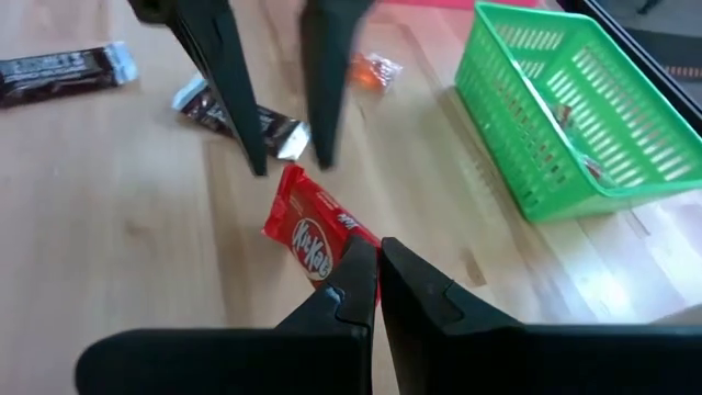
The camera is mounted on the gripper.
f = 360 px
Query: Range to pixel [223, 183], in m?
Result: Approximately 0.182 meters.
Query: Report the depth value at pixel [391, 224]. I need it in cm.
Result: 19.5 centimeters or so.
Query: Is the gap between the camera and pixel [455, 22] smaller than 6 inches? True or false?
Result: False.
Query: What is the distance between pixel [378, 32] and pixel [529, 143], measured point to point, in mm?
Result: The distance is about 154 millimeters.
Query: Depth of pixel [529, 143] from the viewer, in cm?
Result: 20.5 centimeters or so.
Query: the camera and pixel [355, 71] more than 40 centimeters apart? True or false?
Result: False.
